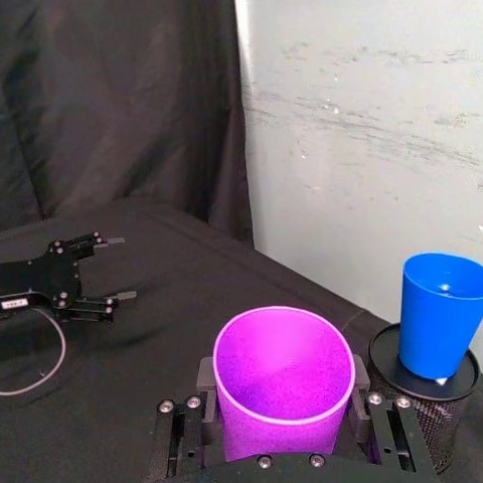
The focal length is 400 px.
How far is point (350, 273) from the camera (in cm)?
89.9
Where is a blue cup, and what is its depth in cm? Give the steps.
Location: (464, 287)
Endpoints: (445, 377), (452, 256)
Size in pixels = √((452 − 445)² + (377 − 256)²) = 121 px
True size ≈ 9.2 cm
Depth = focal length × true size ÷ size in pixels = 400 × 9.2 ÷ 121 = 30.4 cm
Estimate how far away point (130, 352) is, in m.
0.460
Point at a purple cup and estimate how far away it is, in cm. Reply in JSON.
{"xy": [283, 361], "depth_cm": 17.0}
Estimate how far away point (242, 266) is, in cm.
62.4
